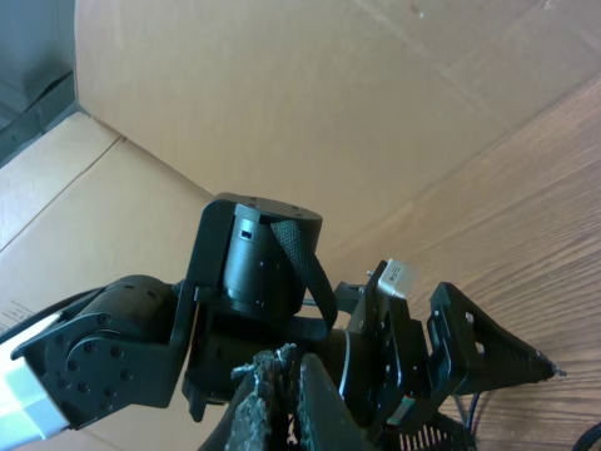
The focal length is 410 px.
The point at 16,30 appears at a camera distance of 302.0cm.
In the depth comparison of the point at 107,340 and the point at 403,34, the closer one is the point at 107,340.
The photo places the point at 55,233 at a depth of 94.0cm.
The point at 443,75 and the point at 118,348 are 56.6cm apart.
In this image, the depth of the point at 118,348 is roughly 21.3cm.
